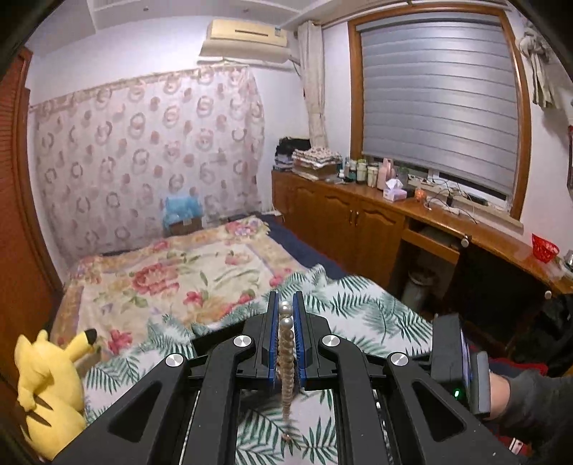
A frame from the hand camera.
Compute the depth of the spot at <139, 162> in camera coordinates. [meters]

1.491 m

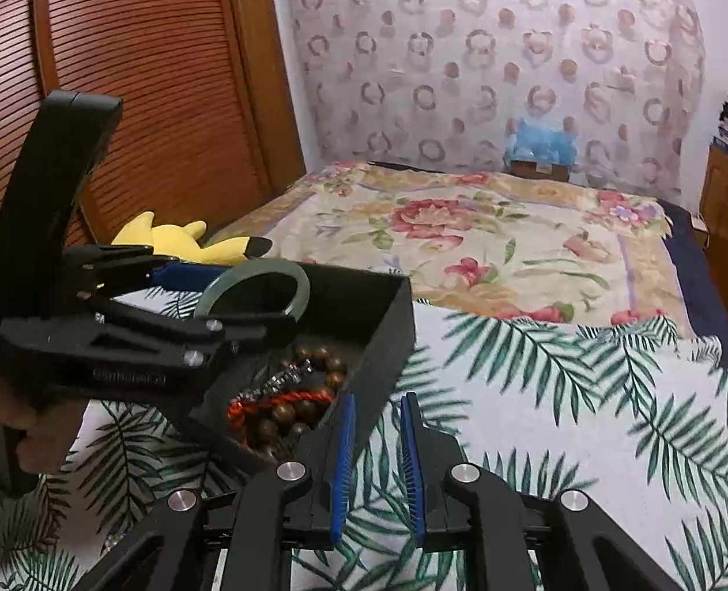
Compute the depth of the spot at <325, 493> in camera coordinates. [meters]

0.072 m

